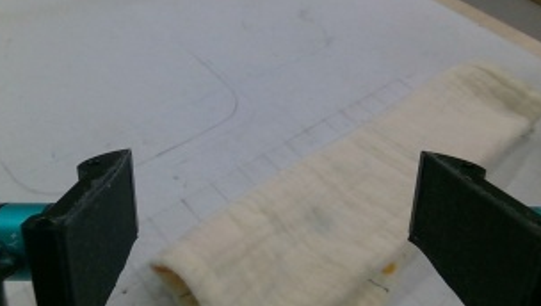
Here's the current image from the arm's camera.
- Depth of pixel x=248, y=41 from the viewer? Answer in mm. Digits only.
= 316
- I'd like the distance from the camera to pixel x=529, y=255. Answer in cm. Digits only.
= 6.9
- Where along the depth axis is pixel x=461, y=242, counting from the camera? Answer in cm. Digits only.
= 8.6
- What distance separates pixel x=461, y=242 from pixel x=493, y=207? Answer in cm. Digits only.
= 1.3
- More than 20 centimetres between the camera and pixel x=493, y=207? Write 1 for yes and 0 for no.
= 0
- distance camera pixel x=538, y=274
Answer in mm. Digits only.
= 67
